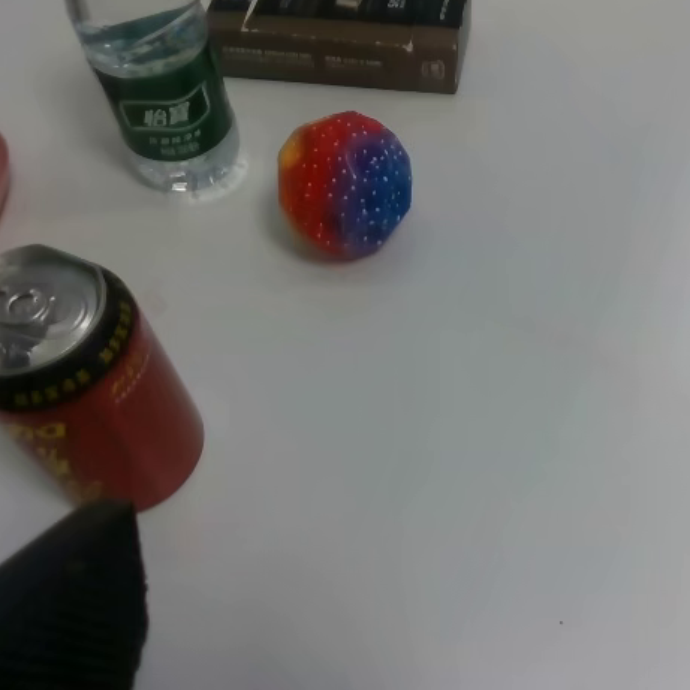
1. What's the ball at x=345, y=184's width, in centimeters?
I'd say 6 centimeters.
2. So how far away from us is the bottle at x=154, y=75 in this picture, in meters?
Somewhere near 0.43 meters.
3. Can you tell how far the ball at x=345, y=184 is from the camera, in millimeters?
I'd say 421 millimeters.
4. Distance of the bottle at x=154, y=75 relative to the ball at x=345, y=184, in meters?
About 0.11 meters.
